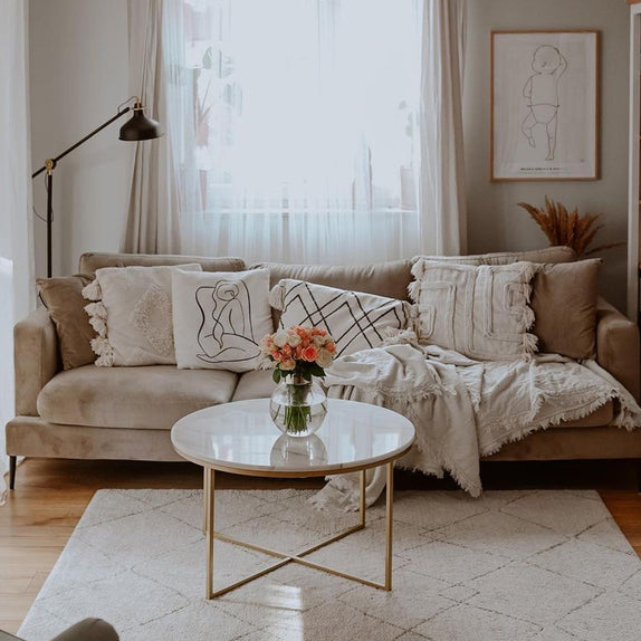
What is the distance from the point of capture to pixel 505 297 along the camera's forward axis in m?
4.73

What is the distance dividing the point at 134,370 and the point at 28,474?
2.08 ft

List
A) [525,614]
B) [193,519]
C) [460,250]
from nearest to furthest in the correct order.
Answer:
[525,614] < [193,519] < [460,250]

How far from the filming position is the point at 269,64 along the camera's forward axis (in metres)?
5.28

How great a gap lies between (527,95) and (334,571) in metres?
2.78

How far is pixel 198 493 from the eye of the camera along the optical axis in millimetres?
4360

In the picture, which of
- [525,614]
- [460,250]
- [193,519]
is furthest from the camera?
[460,250]

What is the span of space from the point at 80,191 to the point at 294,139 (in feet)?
3.55

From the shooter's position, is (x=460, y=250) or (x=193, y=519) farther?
(x=460, y=250)

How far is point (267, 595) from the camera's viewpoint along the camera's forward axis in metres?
3.44

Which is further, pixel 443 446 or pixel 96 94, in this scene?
pixel 96 94

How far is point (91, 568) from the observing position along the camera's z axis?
3630 millimetres

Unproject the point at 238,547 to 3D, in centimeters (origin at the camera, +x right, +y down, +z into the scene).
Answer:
(-28, 77, 380)

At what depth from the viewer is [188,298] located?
4.76 meters

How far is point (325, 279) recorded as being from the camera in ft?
16.4

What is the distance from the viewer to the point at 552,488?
4424mm

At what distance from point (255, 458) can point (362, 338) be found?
1.45m

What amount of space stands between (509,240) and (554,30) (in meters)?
1.01

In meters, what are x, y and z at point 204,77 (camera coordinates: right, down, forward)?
(-0.54, -1.14, 5.29)

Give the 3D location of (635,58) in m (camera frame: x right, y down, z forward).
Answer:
(1.37, -1.14, 4.92)

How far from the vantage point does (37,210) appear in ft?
18.0

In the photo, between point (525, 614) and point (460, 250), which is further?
point (460, 250)

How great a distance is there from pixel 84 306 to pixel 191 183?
935mm
